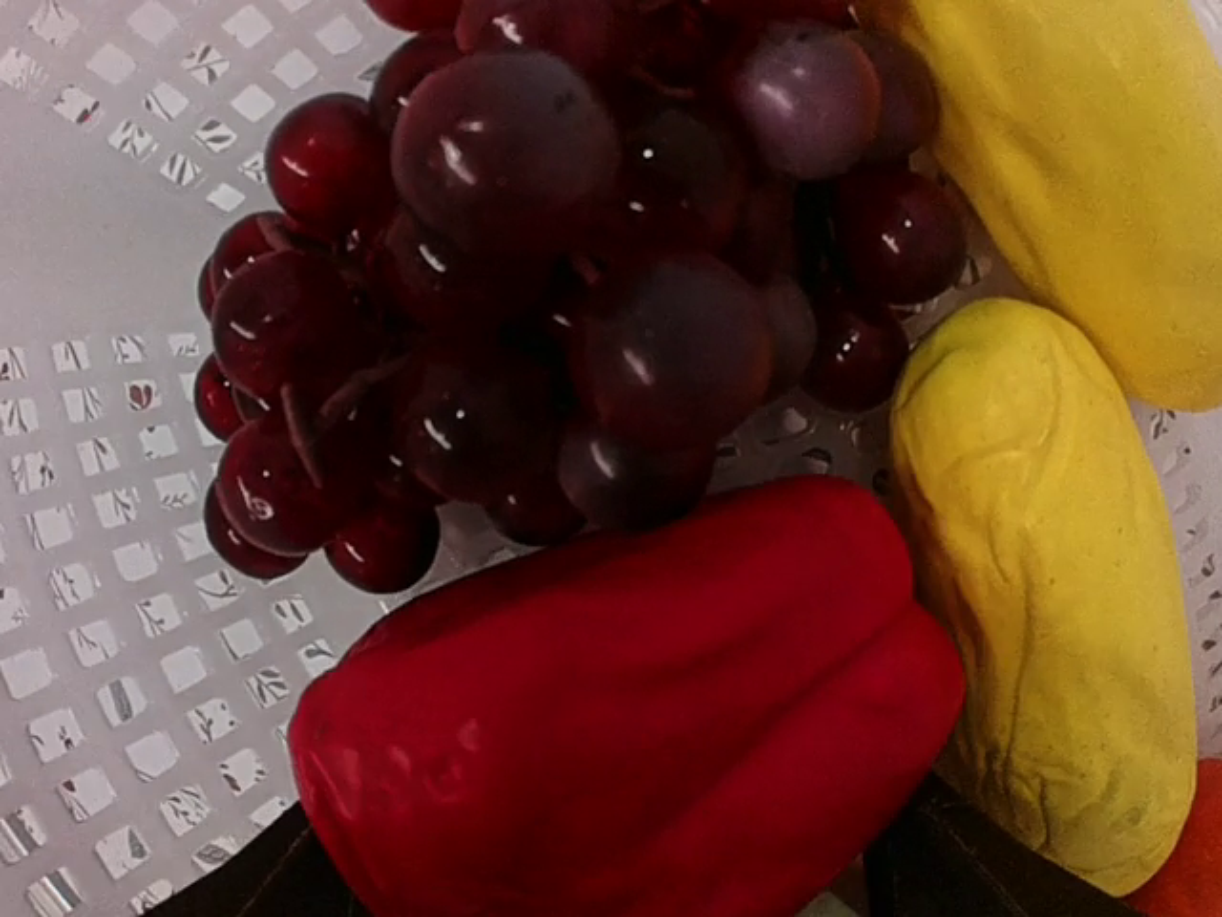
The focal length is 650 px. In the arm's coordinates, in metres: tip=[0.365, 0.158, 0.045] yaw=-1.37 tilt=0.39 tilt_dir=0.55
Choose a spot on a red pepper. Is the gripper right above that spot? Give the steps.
Red pepper: pixel (673, 721)
Going straight down, the gripper lands at: (646, 690)
Error right in the picture ≈ 0.010 m
Error up in the picture ≈ 0.027 m (measured parallel to the ground, though from here the point appears below the landing spot)
Picture right, in the arm's axes = (cos(yaw), sin(yaw)) = (cos(-1.37), sin(-1.37)) = (0.199, -0.980)
Picture up, in the arm's axes = (-sin(yaw), cos(yaw)) = (0.980, 0.199)
Move = error right × picture right + error up × picture up = 0.010 × (0.199, -0.980) + 0.027 × (0.980, 0.199) = (0.028, -0.004) m
New position = tip + move = (0.365, 0.158) + (0.028, -0.004) = (0.393, 0.154) m
Distance to move = √(0.028² + (-0.004)²) = 0.028 m
Lined up (within 0.02 m)? 0.028 ≥ 0.02, so no
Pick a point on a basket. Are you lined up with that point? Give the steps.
Basket: pixel (155, 669)
Going straight down, the gripper lands at: (646, 690)
Error right in the picture ≈ -0.146 m
Error up in the picture ≈ -0.012 m (measured parallel to the ground, though from here the point appears above the landing spot)
Picture right, in the arm's axes = (cos(yaw), sin(yaw)) = (cos(-1.37), sin(-1.37)) = (0.199, -0.980)
Picture up, in the arm's axes = (-sin(yaw), cos(yaw)) = (0.980, 0.199)
Move = error right × picture right + error up × picture up = -0.146 × (0.199, -0.980) + (-0.012) × (0.980, 0.199) = (-0.041, 0.141) m
New position = tip + move = (0.365, 0.158) + (-0.041, 0.141) = (0.324, 0.299) m
Distance to move = √((-0.041)² + 0.141²) = 0.147 m
Lined up (within 0.02 m)? 0.147 ≥ 0.02, so no
